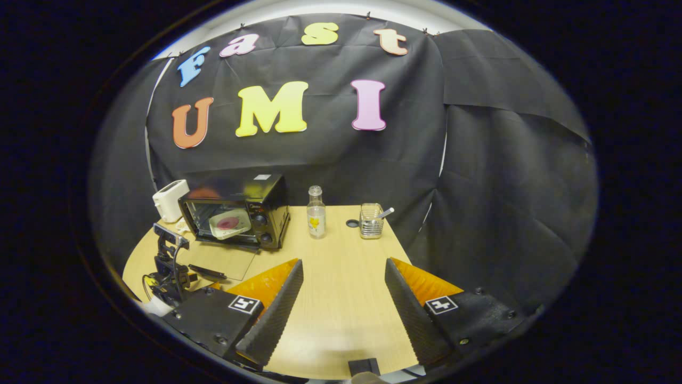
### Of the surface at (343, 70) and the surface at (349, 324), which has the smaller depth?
surface at (349, 324)

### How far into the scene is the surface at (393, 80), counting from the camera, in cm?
64

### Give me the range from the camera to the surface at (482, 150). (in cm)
53

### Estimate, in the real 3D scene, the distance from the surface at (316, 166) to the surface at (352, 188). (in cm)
22

